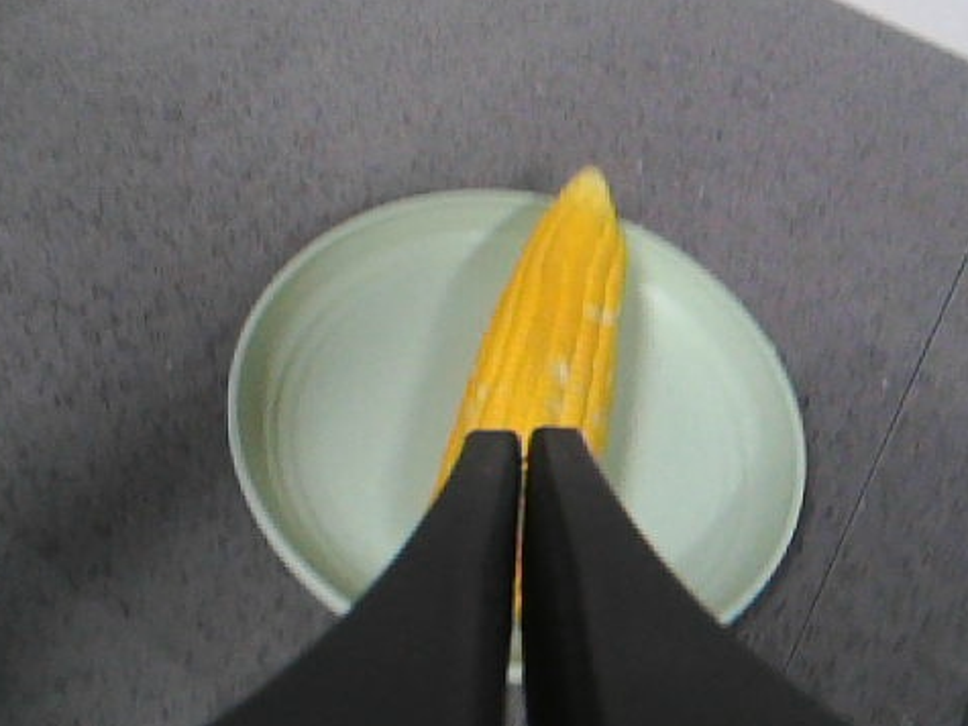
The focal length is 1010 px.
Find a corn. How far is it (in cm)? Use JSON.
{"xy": [543, 374], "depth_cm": 31.8}
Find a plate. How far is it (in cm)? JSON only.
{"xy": [357, 345], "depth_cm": 36.9}
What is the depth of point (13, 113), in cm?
43.2
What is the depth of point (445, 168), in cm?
45.6
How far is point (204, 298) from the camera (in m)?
0.382
